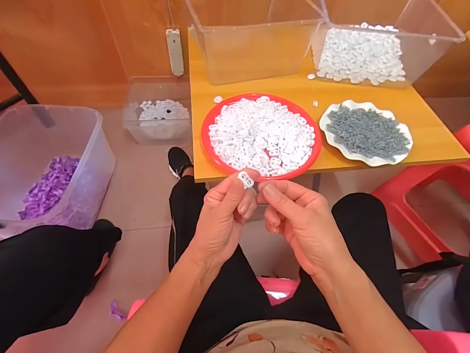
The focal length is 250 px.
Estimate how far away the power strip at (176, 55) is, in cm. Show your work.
Opposite edges: (172, 28), (178, 76)
Physical size ≈ 20.6 cm
Size in pixels = √((178 - 172)² + (76 - 28)²) = 48 px
Distance from the camera = focal length × physical size / size in pixels = 250 × 20.6 / 48 = 107.3 cm
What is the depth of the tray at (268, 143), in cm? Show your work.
Opposite edges: (201, 137), (321, 137)
Physical size ≈ 25.4 cm
Size in pixels = 321 - 201 = 120 px
Distance from the camera = focal length × physical size / size in pixels = 250 × 25.4 / 120 = 52.9 cm
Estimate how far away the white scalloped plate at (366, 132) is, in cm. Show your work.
Opposite edges: (323, 114), (409, 153)
Physical size ≈ 20.6 cm
Size in pixels = √((409 - 323)² + (153 - 114)²) = 94 px
Distance from the camera = focal length × physical size / size in pixels = 250 × 20.6 / 94 = 54.8 cm
